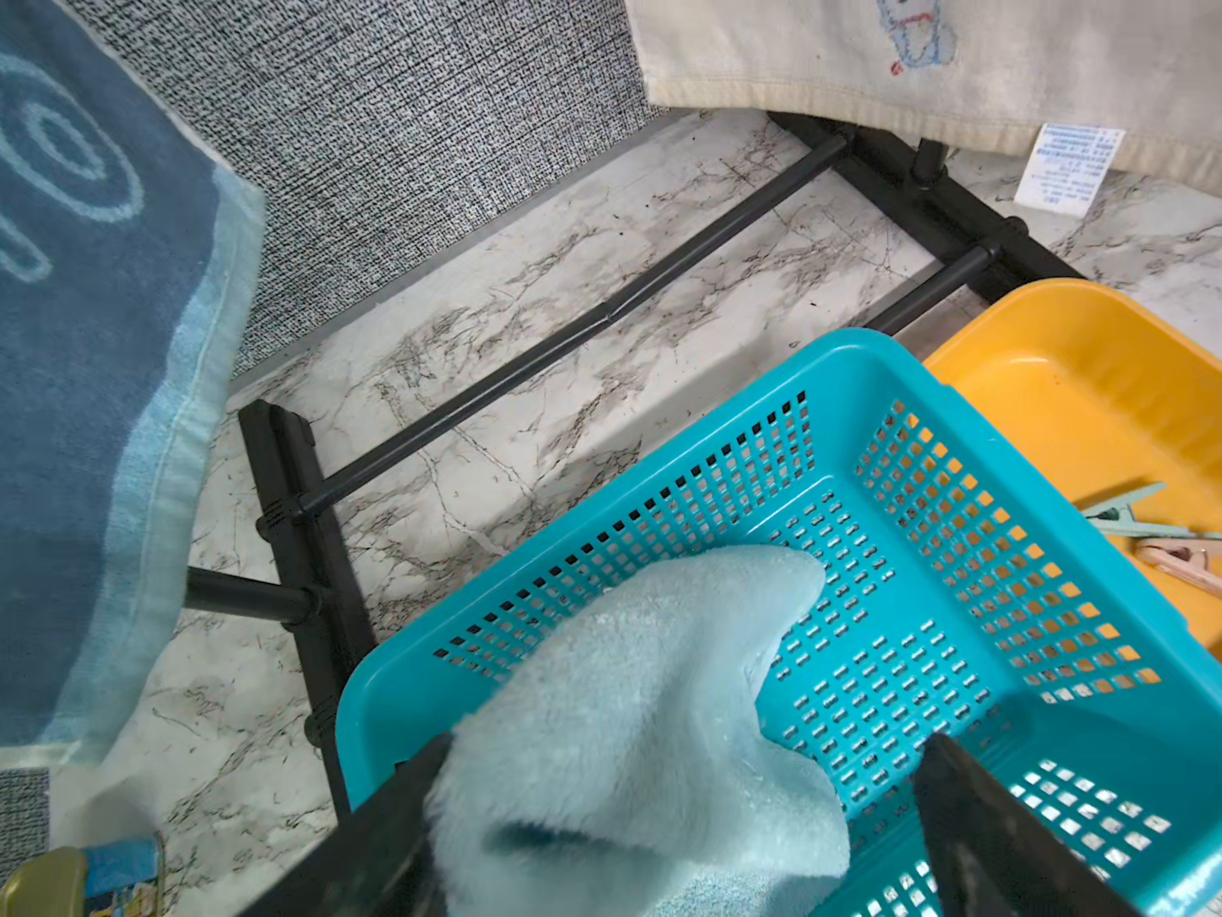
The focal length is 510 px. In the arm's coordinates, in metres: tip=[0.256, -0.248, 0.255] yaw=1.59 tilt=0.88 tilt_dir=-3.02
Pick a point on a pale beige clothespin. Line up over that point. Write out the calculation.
Pale beige clothespin: at (1179, 555)
Spot straight below the gripper: (732, 719)
Error right in the image ≈ 0.271 m
Error up in the image ≈ 0.083 m
Image right, in the arm's axes = (cos(yaw), sin(yaw)) = (cos(1.59), sin(1.59)) = (-0.019, 1.000)
Image up, in the arm's axes = (-sin(yaw), cos(yaw)) = (-1.000, -0.019)
Move = error right * image right + error up * image up = 0.271 * (-0.019, 1.000) + 0.083 * (-1.000, -0.019) = (-0.088, 0.269) m
Target = tip + move = (0.256, -0.248) + (-0.088, 0.269) = (0.168, 0.021) m
Distance to move = sqrt((-0.088)^2 + 0.269^2) = 0.283 m
Lined up before moving (within 0.02 m)? 0.283 >= 0.02, so no
